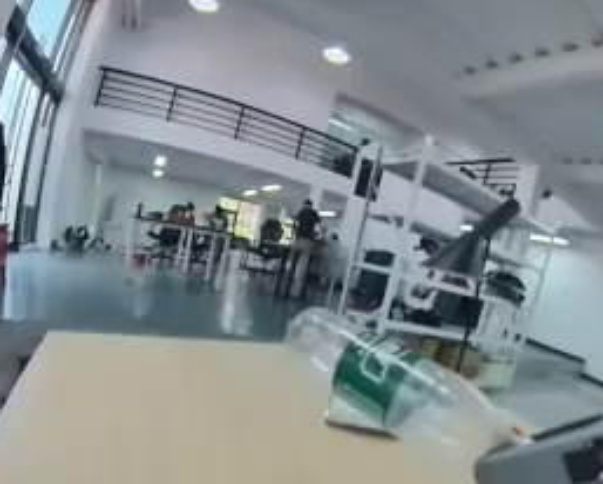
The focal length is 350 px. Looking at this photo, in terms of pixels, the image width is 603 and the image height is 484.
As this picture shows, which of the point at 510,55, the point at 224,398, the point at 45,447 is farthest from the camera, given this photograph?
the point at 510,55

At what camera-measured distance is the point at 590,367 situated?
427.8 centimetres

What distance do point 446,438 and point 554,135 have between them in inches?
158.71

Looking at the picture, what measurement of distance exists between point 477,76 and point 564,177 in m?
1.791

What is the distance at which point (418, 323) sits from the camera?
2.641m

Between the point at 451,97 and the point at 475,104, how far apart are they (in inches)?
10.60

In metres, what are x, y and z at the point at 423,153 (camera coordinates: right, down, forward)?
(0.777, -0.607, 2.324)

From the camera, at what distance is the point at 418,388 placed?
224 mm

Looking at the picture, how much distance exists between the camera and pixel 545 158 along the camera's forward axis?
3.468m

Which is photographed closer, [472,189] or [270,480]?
[270,480]

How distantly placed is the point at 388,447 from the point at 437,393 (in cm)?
31.3

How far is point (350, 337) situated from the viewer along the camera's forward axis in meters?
0.274

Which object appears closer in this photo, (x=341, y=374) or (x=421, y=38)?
(x=341, y=374)

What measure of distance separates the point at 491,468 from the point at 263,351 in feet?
2.370

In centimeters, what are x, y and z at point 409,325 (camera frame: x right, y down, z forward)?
(75.5, 56.4, 236.4)

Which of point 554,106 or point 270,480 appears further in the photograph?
point 554,106

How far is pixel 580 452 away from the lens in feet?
0.425

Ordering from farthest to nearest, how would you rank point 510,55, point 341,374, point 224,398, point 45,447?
point 510,55 → point 224,398 → point 45,447 → point 341,374

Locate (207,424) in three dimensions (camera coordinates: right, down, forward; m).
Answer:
(-0.141, 0.246, 0.453)

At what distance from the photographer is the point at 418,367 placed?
236mm

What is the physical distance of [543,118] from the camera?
2983mm

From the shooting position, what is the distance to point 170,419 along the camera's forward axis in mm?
447

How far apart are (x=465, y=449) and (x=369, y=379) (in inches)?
3.44
